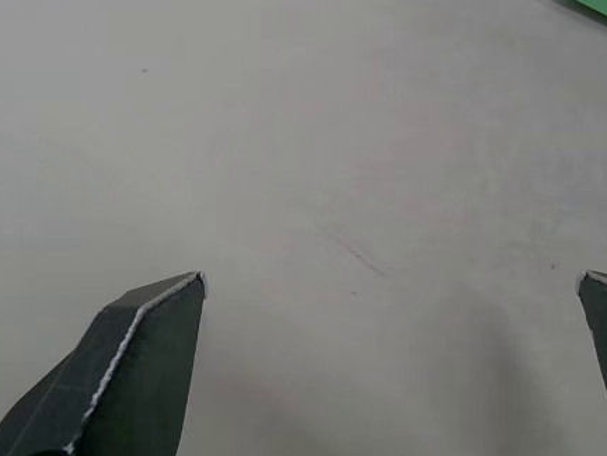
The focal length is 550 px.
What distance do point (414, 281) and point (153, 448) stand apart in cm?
8.8

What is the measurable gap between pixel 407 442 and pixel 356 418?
12mm

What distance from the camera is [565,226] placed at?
0.500 feet

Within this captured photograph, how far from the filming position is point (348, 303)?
0.469ft

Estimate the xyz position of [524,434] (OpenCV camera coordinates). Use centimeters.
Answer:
(4.9, 4.6, 11.6)

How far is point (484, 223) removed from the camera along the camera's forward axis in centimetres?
15.6

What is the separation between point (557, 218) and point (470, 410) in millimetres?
66

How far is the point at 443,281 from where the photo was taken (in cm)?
14.5

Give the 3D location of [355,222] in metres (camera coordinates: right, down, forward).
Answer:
(0.015, -0.002, 0.161)

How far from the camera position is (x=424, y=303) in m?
0.141

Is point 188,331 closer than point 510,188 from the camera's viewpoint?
Yes

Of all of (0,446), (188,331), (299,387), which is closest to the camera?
(0,446)

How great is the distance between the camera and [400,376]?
5.06 inches

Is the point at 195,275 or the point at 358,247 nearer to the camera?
the point at 195,275

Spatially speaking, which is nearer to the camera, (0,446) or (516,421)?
(0,446)

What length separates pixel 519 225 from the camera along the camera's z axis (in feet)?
0.507

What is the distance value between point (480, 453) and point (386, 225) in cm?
6.8

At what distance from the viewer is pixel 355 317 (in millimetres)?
140

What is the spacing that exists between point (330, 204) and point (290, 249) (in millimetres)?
20

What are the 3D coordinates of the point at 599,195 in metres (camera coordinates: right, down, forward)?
(0.088, -0.010, 0.158)

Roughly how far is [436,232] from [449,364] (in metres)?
0.041

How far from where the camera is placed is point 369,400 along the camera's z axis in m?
0.125

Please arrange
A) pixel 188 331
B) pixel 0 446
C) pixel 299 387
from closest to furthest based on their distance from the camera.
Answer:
pixel 0 446 → pixel 188 331 → pixel 299 387
